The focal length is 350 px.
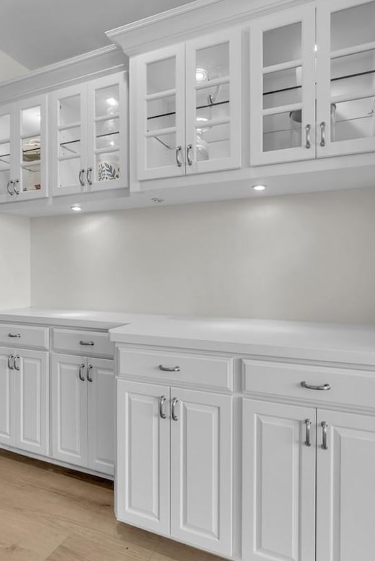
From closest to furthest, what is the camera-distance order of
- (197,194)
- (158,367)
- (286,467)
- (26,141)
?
(286,467) → (158,367) → (197,194) → (26,141)

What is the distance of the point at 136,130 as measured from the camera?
1.87 meters

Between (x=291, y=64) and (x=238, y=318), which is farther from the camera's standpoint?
(x=238, y=318)

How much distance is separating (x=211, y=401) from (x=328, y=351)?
1.71 ft

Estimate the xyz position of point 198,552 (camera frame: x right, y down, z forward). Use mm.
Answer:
(50, 1251, 1596)

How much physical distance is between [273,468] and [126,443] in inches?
27.0

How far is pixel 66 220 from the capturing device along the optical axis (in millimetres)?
2738

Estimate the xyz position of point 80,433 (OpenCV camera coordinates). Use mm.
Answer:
(-646, 929, 2131)

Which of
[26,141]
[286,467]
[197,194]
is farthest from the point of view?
[26,141]

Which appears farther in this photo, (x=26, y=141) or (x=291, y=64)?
(x=26, y=141)

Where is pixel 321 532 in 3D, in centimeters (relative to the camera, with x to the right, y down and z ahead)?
(49, 92, 125)

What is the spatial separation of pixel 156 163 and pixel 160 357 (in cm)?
100

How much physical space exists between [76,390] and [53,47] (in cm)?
242

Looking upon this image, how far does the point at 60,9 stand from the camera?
2194mm

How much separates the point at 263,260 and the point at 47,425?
5.60ft

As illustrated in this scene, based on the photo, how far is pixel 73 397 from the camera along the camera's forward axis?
2.16 meters

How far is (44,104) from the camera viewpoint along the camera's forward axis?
232cm

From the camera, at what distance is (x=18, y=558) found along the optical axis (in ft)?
5.20

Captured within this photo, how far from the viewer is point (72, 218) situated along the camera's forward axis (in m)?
2.71

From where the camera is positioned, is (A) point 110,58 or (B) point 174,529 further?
(A) point 110,58

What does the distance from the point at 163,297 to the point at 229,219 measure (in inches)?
26.4

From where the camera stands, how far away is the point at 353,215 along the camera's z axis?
184cm

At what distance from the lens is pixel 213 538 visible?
1.44 m
